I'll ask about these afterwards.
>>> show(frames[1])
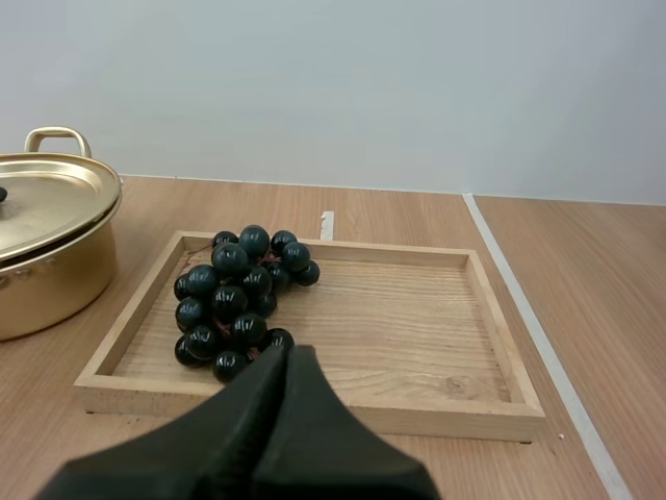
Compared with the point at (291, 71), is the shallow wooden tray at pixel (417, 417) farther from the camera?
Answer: no
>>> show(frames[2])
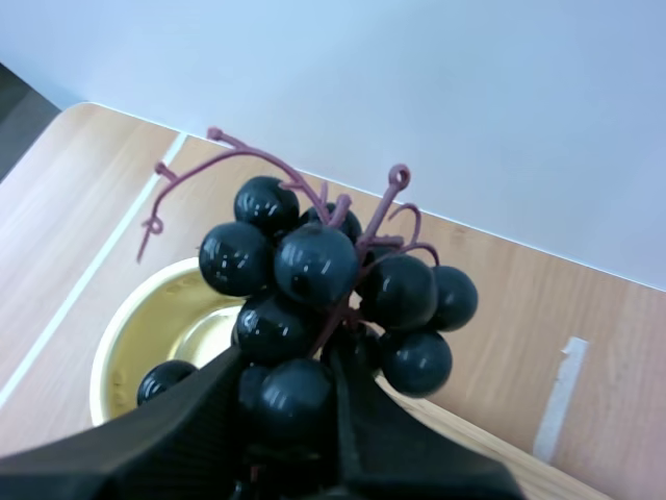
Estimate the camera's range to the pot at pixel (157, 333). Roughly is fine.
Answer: 34 centimetres
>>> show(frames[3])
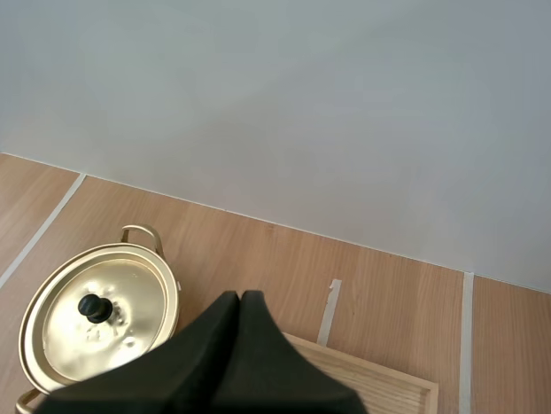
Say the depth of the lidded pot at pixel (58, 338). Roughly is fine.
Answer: 37 centimetres
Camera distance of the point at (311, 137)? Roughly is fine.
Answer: 34 centimetres
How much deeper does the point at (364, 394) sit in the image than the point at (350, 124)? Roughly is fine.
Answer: 6 centimetres
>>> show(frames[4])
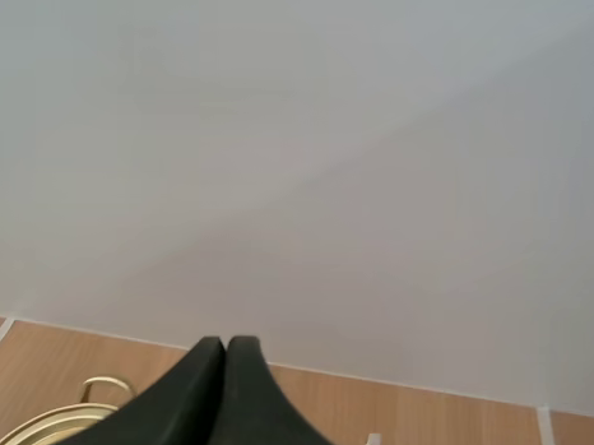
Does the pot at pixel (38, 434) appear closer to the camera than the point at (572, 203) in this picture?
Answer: no
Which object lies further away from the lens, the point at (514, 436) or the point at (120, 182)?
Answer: the point at (514, 436)
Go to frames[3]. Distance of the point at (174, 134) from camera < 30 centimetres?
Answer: no
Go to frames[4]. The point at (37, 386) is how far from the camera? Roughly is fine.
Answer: 53 centimetres
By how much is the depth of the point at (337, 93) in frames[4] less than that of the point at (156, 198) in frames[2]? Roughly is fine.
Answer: 12 centimetres
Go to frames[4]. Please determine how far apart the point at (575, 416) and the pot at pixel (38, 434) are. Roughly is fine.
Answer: 51 centimetres
